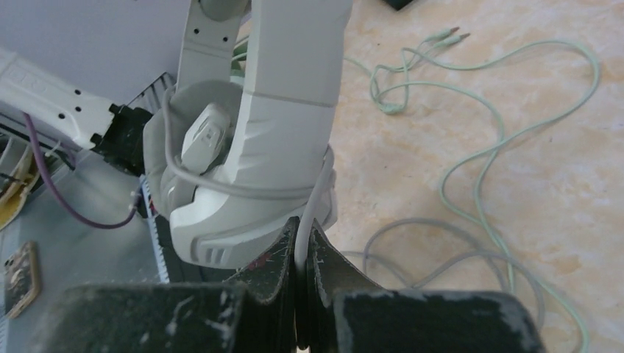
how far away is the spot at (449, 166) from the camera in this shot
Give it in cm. 35.5 cm.
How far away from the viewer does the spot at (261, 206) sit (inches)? 5.7 in.
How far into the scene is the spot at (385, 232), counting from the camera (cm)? 35.6 cm.
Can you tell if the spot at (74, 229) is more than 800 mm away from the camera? No.
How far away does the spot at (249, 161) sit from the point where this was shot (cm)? 13.1 cm.
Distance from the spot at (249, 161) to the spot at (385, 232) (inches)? 10.2 in.
